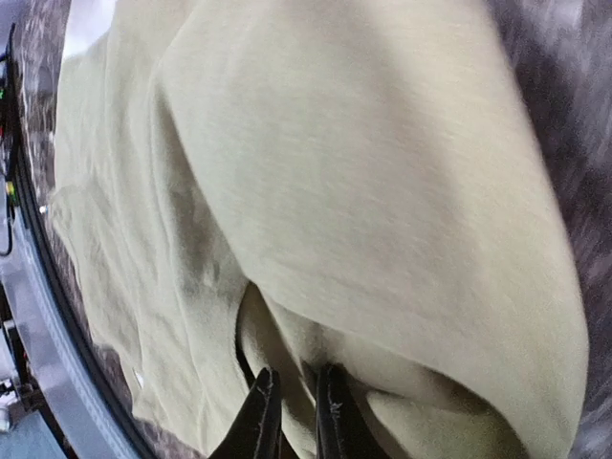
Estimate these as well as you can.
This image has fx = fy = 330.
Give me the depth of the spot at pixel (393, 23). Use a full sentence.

The spot at pixel (393, 23) has a depth from the camera of 6.2 centimetres.

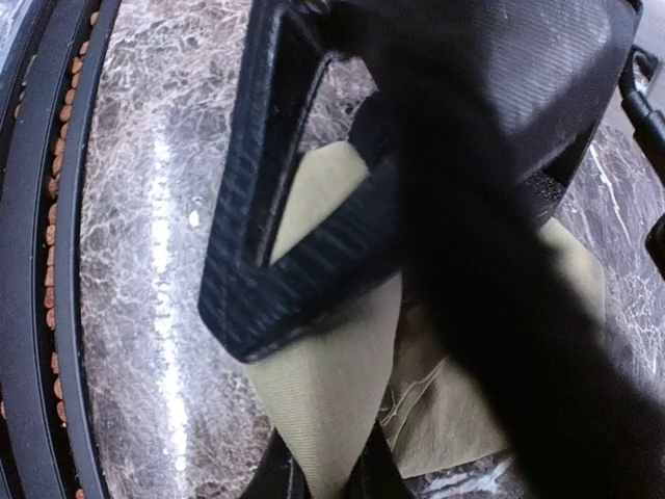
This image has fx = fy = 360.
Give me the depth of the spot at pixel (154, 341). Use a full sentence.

The spot at pixel (154, 341) has a depth from the camera of 9.9 centimetres.

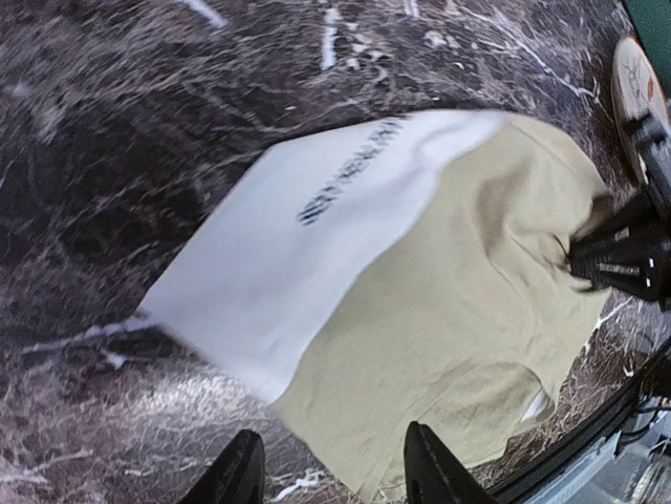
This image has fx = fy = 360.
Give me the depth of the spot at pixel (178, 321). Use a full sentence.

The spot at pixel (178, 321) has a depth from the camera of 14.4 centimetres.

